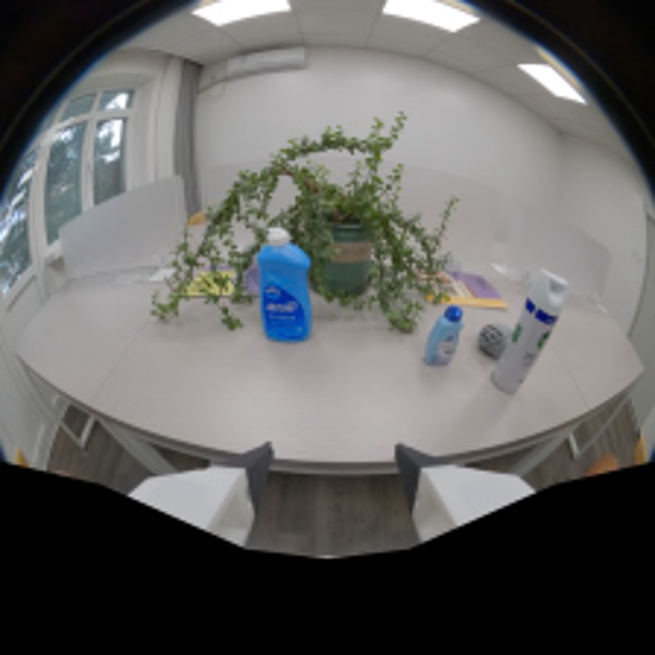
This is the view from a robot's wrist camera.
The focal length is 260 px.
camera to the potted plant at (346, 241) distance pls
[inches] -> 18.9 in
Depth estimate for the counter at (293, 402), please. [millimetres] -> 346 mm
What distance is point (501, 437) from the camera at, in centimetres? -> 28.6 cm
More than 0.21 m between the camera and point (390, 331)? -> yes
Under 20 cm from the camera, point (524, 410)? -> no
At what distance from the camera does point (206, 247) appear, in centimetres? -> 45.3 cm
